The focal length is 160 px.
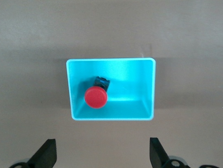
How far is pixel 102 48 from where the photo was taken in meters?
0.317

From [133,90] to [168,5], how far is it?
17.7 centimetres

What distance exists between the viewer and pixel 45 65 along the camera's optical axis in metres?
0.333

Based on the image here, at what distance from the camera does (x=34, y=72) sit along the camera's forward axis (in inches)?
13.34

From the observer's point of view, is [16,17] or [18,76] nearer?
[16,17]

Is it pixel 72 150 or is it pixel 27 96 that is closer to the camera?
pixel 27 96

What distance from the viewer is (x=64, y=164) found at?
1.306 feet

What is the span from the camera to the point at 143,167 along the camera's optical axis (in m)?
0.388

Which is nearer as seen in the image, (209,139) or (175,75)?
(175,75)

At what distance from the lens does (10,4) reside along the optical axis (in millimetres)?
305

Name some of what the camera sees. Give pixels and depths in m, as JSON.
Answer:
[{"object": "button", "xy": [95, 97], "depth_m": 0.260}]

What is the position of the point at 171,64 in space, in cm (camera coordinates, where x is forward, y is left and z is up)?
(31.9, -12.2, 3.9)

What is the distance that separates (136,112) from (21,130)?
0.279m

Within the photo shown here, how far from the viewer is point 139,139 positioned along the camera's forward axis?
368 millimetres

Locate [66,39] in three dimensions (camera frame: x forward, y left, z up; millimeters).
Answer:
(317, 91, 88)

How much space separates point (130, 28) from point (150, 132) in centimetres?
23.2

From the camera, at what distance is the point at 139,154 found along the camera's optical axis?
37.9 cm
